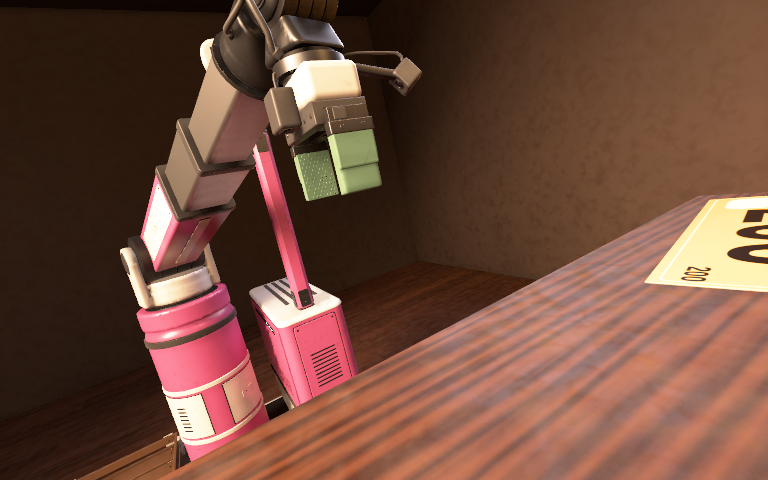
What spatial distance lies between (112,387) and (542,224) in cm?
319.6

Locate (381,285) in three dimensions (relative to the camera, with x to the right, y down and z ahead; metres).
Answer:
(-0.024, 0.435, 3.285)

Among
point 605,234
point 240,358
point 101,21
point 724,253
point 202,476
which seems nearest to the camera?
point 202,476

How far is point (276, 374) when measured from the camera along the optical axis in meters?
1.21

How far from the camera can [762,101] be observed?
54.01 inches

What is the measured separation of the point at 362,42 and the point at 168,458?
355.8cm

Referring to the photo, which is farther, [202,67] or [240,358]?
[202,67]

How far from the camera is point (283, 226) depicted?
862 millimetres

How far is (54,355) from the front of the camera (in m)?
2.38

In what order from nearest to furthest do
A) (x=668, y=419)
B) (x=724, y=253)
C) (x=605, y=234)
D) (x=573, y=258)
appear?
(x=668, y=419), (x=724, y=253), (x=605, y=234), (x=573, y=258)

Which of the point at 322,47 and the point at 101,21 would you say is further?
the point at 101,21

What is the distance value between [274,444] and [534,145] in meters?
2.38

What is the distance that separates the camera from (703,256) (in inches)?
19.43

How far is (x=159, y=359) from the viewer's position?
0.87 m

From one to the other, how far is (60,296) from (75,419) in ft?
2.79

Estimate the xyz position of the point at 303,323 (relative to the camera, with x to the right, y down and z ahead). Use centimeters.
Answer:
(-20.2, 21.0, 86.3)

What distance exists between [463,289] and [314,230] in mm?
1477

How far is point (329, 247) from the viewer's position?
10.953 ft

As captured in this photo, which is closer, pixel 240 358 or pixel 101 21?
pixel 240 358

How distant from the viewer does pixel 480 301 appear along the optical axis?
7.913ft

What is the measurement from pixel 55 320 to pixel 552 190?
11.432 feet

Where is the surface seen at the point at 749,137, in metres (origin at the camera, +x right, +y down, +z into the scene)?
(1.520, -0.426, 1.430)

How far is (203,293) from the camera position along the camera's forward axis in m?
0.92
